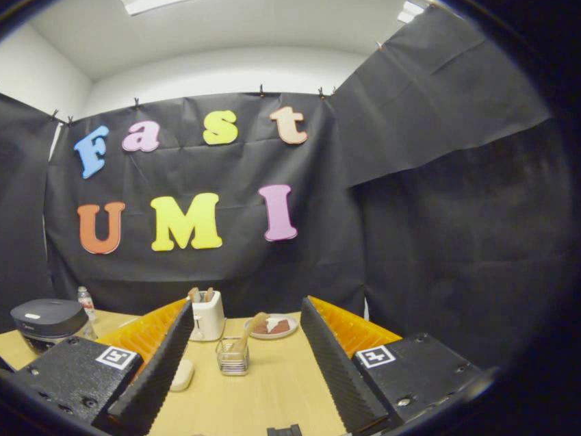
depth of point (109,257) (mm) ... 811
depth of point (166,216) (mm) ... 968
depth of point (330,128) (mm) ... 1277
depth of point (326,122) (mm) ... 1262
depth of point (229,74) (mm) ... 1667
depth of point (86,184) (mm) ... 823
